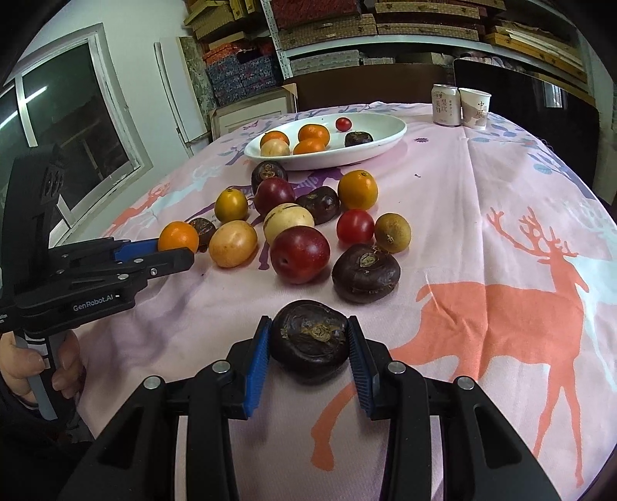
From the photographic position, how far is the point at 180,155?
4.195ft

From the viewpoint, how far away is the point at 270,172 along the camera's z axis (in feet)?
0.848

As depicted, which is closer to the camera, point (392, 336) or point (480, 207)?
point (392, 336)

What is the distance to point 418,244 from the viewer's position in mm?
168

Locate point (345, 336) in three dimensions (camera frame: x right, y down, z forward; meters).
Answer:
(0.016, 0.034, 0.107)

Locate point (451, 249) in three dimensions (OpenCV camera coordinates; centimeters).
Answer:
(10.5, -1.0, 15.5)

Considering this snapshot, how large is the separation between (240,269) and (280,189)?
0.271 feet

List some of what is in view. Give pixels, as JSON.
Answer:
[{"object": "dark brown water chestnut", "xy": [309, 341]}]

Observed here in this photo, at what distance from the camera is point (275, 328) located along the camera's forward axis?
0.108 meters

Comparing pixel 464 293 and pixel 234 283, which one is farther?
pixel 234 283

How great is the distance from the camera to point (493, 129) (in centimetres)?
32.6

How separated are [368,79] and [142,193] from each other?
140.5 centimetres

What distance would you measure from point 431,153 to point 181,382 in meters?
0.362

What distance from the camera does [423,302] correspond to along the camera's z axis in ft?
0.430

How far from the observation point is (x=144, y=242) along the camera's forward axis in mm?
169

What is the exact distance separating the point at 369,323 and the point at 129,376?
167mm

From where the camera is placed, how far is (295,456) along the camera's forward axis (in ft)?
0.265

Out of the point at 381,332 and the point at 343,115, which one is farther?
the point at 343,115
